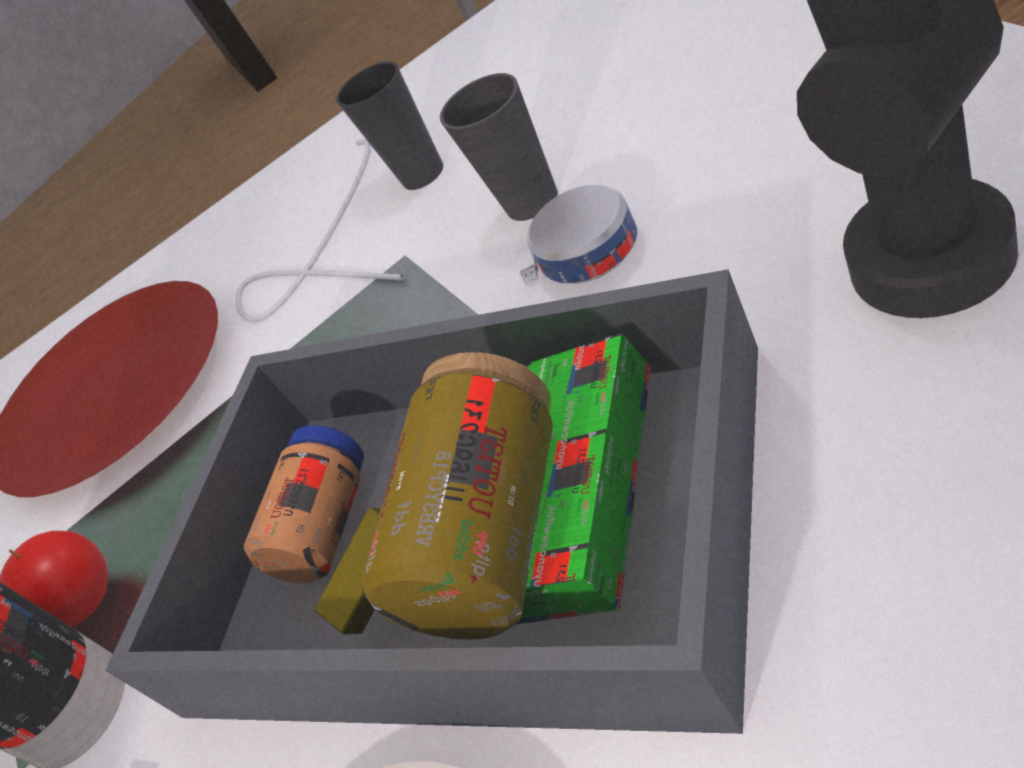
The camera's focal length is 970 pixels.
Input: How distant is the cup at (391, 123) from the can at (582, 234), in centimetres? A rough figure will do. Don't use digits.
Output: Twenty-six centimetres.
Input: need distance the jar at (462, 500) to the spot at (619, 670)
Measure in centimetres. A rough figure will do. Don't use digits.
Output: Eleven centimetres.
Input: Which one is deeper in the image, the jar at (462, 500) or the cup at (391, 123)?
Output: The cup.
Input: Find the depth of the can at (582, 234). Measure in centimetres. A rough figure will do. Don't use digits.
Output: Seventy-five centimetres.
Input: Need the farther of the spot at (10, 569) and the spot at (834, 708) from the camera.
Output: The spot at (10, 569).
